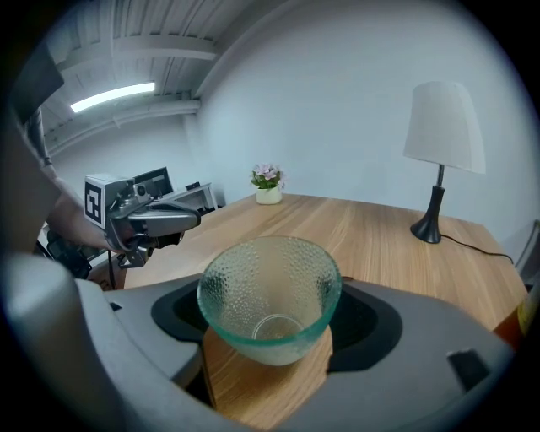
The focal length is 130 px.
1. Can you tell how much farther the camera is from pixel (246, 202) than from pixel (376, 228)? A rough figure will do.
approx. 15 inches
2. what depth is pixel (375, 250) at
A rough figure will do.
approx. 9 inches
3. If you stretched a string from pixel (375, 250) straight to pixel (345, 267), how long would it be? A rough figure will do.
approx. 4 inches
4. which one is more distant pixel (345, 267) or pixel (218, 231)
pixel (218, 231)
